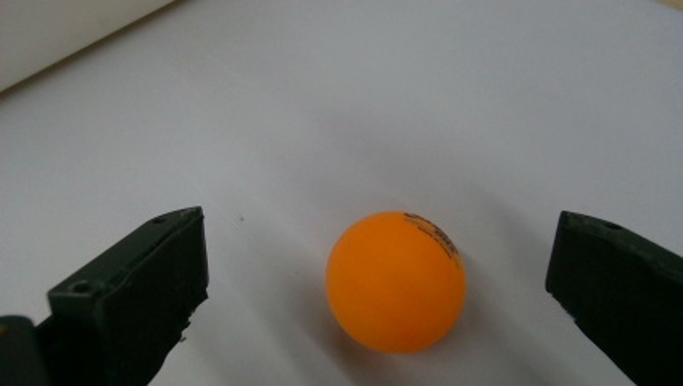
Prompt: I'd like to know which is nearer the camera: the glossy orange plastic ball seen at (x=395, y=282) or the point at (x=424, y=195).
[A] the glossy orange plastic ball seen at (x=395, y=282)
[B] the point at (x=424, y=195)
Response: [A] the glossy orange plastic ball seen at (x=395, y=282)

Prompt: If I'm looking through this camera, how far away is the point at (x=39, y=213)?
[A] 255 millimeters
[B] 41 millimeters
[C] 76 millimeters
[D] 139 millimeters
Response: [D] 139 millimeters

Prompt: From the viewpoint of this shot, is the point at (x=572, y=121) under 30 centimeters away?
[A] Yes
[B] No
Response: [A] Yes

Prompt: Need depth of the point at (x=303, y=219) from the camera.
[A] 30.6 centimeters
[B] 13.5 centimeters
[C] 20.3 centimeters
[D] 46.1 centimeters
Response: [B] 13.5 centimeters

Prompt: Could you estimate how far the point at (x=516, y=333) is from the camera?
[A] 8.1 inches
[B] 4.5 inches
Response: [B] 4.5 inches

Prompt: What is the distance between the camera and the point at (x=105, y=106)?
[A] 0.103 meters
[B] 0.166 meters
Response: [B] 0.166 meters

